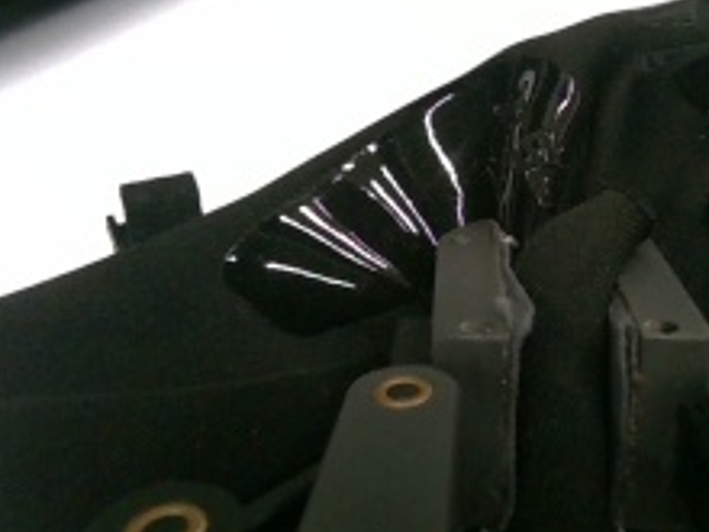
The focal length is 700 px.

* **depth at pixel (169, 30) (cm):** 14.3
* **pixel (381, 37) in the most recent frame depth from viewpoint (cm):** 13.6
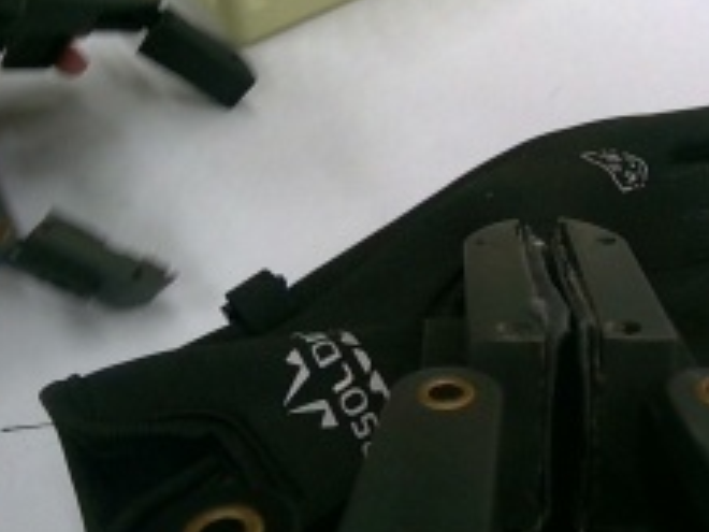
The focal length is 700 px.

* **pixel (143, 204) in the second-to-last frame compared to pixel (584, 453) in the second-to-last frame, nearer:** pixel (584, 453) in the second-to-last frame
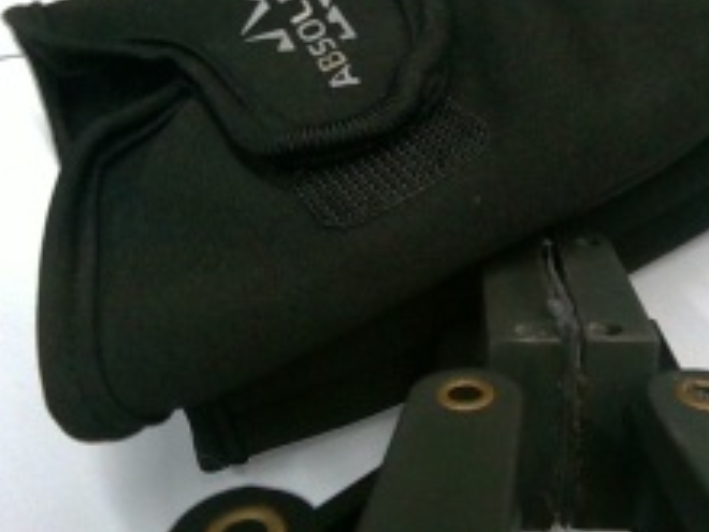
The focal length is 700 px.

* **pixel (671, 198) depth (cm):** 9.7
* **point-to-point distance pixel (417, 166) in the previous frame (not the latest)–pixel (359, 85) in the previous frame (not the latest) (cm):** 5.1
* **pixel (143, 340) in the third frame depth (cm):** 8.3
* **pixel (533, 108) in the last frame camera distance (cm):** 8.8
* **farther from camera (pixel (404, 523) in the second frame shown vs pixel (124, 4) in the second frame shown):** pixel (124, 4) in the second frame shown
